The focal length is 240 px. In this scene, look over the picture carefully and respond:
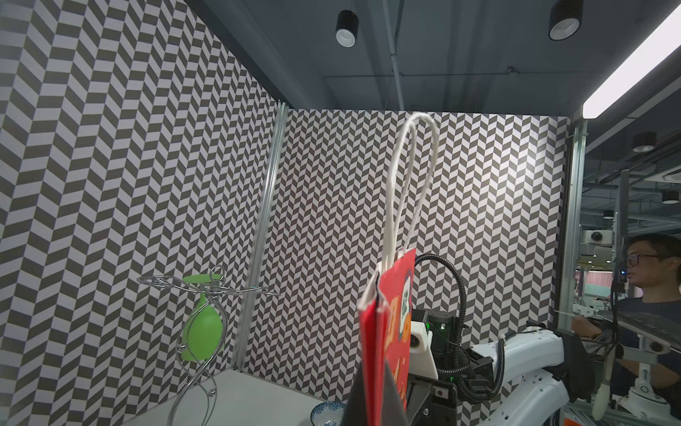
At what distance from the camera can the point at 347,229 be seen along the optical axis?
85.3 cm

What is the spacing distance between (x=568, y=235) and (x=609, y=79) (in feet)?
1.176

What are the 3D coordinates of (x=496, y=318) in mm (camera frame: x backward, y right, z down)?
(-715, 400, 247)

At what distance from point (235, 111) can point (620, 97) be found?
3.284 feet

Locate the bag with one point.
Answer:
(387, 332)

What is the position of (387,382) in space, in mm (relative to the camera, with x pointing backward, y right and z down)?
(-65, 7, 39)

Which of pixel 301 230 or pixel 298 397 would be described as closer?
pixel 298 397

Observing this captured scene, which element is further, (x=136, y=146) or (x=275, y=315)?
(x=275, y=315)

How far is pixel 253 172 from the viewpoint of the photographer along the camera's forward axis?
0.869 meters

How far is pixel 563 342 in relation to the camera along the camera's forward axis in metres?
0.448

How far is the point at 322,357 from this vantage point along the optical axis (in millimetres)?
824

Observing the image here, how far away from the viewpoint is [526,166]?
0.744 meters

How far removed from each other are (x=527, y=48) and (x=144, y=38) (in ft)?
7.974

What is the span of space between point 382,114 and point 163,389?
3.360 ft

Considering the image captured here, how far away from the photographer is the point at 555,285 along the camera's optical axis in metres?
0.689

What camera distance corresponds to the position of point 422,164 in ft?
2.668

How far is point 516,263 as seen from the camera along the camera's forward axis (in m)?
0.719

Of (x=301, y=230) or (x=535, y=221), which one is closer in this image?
(x=535, y=221)
